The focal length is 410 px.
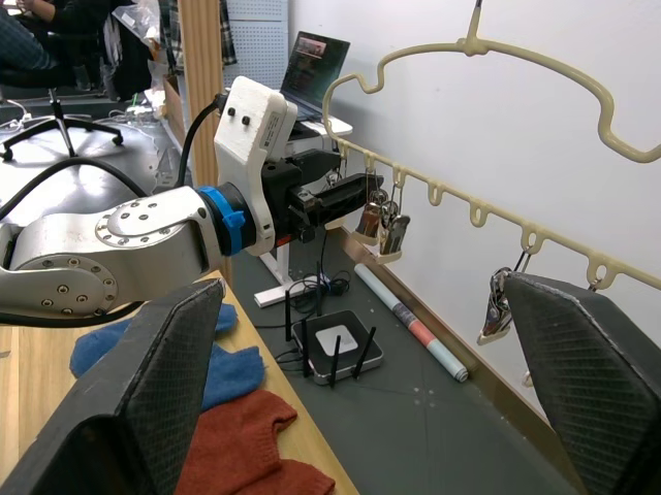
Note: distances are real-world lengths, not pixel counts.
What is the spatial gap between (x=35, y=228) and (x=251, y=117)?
0.149m

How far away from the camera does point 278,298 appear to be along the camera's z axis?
1.386 meters

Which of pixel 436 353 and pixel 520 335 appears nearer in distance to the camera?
pixel 520 335

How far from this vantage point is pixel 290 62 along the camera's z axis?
4.907 feet

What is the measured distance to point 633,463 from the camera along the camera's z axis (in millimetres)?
63

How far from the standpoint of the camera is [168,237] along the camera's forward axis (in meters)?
0.248

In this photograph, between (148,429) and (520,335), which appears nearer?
(148,429)

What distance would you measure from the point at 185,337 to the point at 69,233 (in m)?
0.208

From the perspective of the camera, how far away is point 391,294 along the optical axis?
56.20 inches

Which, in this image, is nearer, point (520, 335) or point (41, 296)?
point (520, 335)

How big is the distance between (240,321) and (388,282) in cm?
104.3

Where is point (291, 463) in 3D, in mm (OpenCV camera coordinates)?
(-34, 195, 354)

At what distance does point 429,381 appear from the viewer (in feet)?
3.821

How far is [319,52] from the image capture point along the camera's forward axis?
54.23 inches

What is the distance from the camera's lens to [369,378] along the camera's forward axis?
115.5 centimetres

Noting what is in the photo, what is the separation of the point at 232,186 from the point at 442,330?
1.110 metres

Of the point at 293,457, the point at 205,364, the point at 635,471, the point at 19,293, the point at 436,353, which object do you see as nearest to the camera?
the point at 635,471

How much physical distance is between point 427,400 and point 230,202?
1009 millimetres

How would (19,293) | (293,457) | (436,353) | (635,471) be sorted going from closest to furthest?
1. (635,471)
2. (19,293)
3. (293,457)
4. (436,353)

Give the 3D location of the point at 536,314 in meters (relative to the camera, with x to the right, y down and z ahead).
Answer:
(0.048, 0.016, 0.092)

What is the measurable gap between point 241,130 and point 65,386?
32.9 centimetres

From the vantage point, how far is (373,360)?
116.3 centimetres

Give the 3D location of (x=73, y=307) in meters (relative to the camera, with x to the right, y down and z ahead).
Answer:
(-0.155, 0.038, 0.240)
